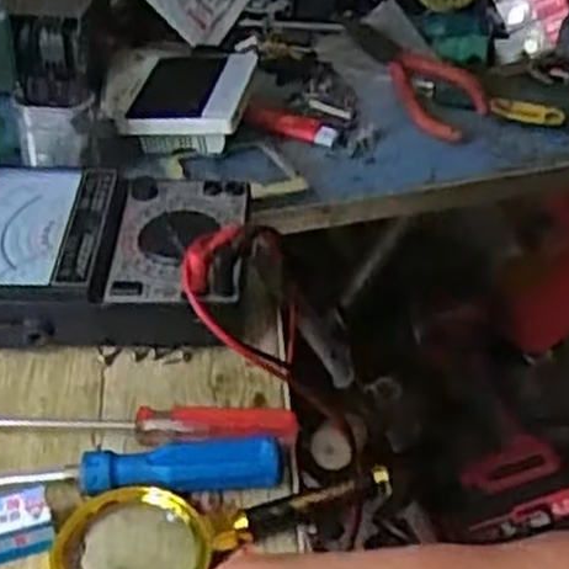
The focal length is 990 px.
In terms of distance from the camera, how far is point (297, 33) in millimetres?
815

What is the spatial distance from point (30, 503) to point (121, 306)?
0.120 meters

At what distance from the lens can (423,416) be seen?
3.016ft

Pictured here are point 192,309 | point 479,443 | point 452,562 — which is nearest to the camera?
point 452,562

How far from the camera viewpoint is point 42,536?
1.411ft

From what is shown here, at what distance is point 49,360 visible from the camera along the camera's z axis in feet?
1.727

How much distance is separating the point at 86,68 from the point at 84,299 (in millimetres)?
287

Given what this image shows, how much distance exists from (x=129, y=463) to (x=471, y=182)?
341 millimetres

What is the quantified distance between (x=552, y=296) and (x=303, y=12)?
16.13 inches

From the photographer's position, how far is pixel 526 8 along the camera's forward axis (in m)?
0.821

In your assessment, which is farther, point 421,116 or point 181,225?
point 421,116

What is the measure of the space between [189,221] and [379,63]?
0.288m

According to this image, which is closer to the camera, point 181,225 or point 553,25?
point 181,225

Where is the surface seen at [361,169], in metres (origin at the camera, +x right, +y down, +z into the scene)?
(0.053, -0.080, 0.690)

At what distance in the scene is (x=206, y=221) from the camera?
1.817ft

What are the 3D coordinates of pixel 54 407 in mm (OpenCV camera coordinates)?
(-118, 63, 506)

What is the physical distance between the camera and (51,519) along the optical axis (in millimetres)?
431

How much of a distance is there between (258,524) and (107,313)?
141 millimetres

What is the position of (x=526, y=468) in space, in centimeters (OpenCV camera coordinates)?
(20.3, 15.4, 86.6)

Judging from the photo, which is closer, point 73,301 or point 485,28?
point 73,301

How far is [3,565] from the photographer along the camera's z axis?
0.430 m

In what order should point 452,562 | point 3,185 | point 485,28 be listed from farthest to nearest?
point 485,28, point 3,185, point 452,562

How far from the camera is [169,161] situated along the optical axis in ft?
2.239
